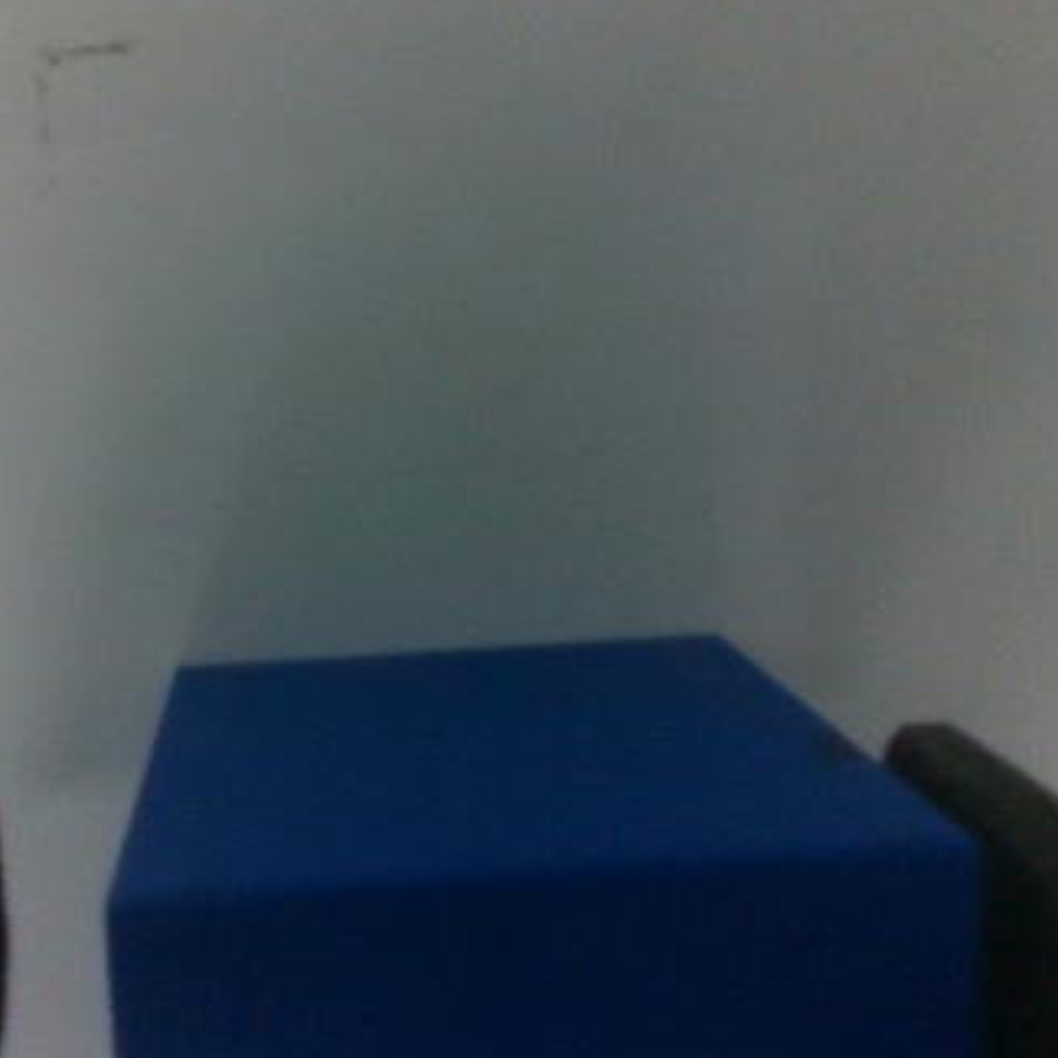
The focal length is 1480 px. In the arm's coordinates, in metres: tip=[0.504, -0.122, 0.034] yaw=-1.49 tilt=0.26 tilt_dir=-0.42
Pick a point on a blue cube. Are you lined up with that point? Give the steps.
Blue cube: at (537, 844)
Going straight down, the gripper lands at: (436, 856)
Gap right in the picture ~ 0.004 m
Gap up in the picture ~ 0.008 m
Picture right, in the arm's axes = (cos(yaw), sin(yaw)) = (cos(-1.49), sin(-1.49)) = (0.081, -0.997)
Picture up, in the arm's axes = (-sin(yaw), cos(yaw)) = (0.997, 0.081)
Move = gap right * picture right + gap up * picture up = 0.004 * (0.081, -0.997) + 0.008 * (0.997, 0.081) = (0.008, -0.003) m
Goal = tip + move = (0.504, -0.122) + (0.008, -0.003) = (0.512, -0.125) m
Distance to move = sqrt(0.008**2 + (-0.003)**2) = 0.009 m
Lined up (within 0.02 m)? 0.009 < 0.02, so yes
